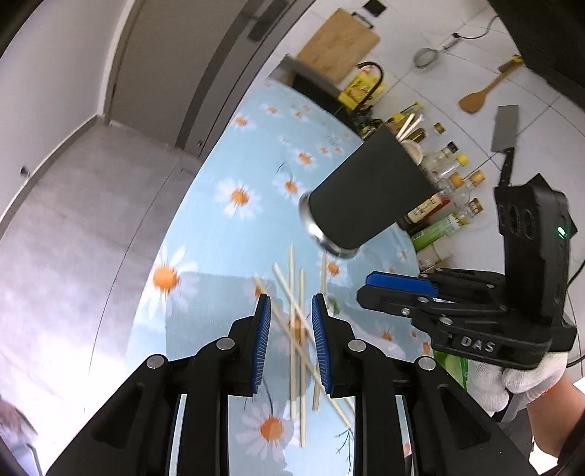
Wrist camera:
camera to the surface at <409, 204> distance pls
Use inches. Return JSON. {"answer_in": 9.6}
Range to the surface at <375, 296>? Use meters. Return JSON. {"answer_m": 0.161}
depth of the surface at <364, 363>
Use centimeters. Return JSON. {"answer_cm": 6.7}
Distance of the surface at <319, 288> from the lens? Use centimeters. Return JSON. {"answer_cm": 26.6}
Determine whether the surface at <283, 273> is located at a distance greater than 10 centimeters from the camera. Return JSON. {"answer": true}
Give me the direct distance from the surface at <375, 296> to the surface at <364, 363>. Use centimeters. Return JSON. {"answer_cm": 10.1}
